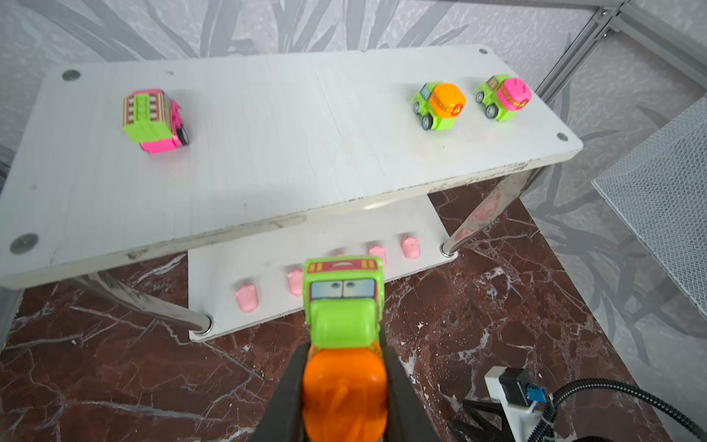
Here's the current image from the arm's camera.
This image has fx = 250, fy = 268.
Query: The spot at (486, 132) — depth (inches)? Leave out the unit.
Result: 10.3
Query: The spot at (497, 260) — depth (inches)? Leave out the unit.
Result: 23.3
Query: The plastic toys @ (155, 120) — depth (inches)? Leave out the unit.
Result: 6.6
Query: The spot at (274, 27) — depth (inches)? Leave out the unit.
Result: 16.2
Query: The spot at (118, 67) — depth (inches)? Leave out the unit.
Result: 9.3
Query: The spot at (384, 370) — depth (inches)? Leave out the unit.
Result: 2.9
